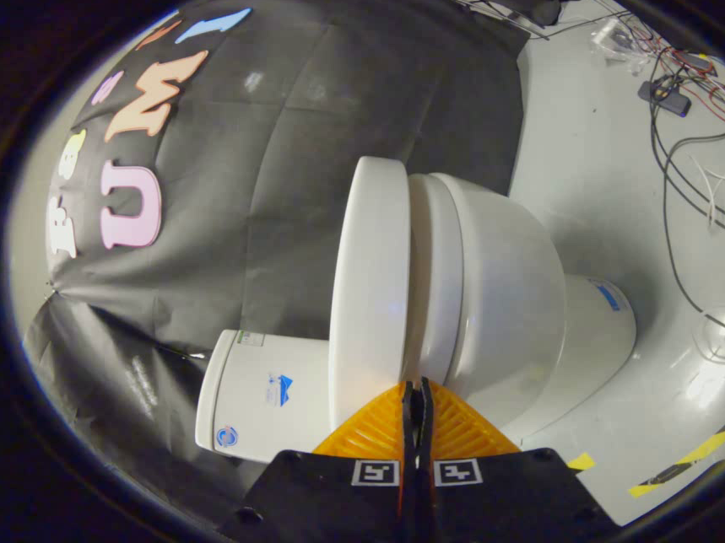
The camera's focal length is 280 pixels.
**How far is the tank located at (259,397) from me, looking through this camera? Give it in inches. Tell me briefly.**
The tank located at (259,397) appears at a camera distance of 16.6 inches.

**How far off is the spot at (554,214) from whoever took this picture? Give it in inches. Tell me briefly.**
Along the camera's viewing axis, the spot at (554,214) is 18.8 inches out.

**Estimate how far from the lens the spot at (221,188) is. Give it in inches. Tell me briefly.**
The spot at (221,188) lies at roughly 24.5 inches from the camera.

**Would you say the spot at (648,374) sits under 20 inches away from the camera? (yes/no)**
yes

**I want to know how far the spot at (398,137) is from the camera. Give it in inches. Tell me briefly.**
Seen from the camera, the spot at (398,137) lies at a depth of 23.3 inches.

